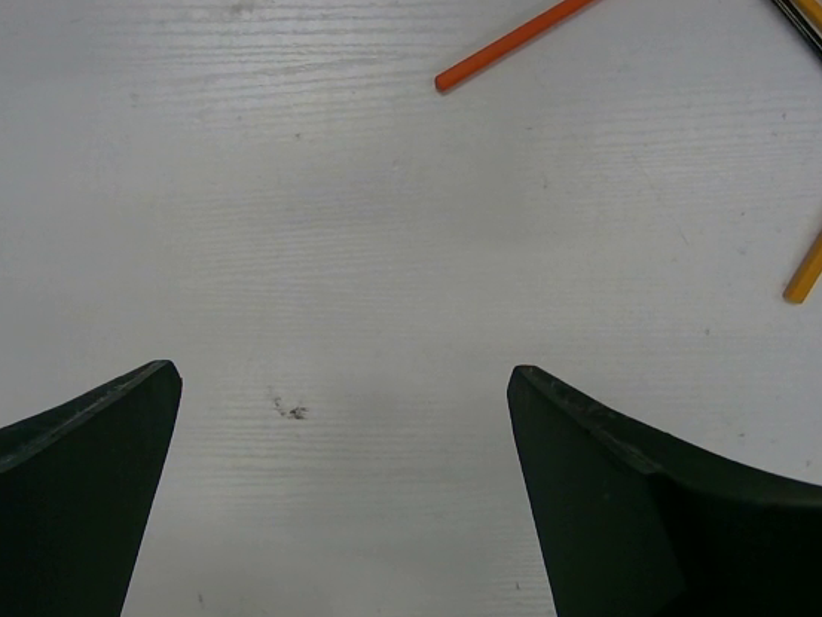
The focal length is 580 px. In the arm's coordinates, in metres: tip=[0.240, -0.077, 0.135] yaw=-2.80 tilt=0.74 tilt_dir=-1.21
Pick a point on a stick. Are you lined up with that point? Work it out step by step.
Stick: at (556, 15)
Spot straight below the gripper: (356, 309)
Gap right in the picture ≈ 0.085 m
Gap up in the picture ≈ 0.127 m
Picture right, in the arm's axes = (cos(yaw), sin(yaw)) = (cos(-2.80), sin(-2.80)) = (-0.942, -0.335)
Picture up, in the arm's axes = (-sin(yaw), cos(yaw)) = (0.335, -0.942)
Move = gap right × picture right + gap up × picture up = 0.085 × (-0.942, -0.335) + 0.127 × (0.335, -0.942) = (-0.038, -0.148) m
Goal = tip + move = (0.240, -0.077) + (-0.038, -0.148) = (0.202, -0.225) m
Length of the move = √((-0.038)² + (-0.148)²) = 0.153 m
Lined up (within 0.02 m)? 0.153 ≥ 0.02, so no
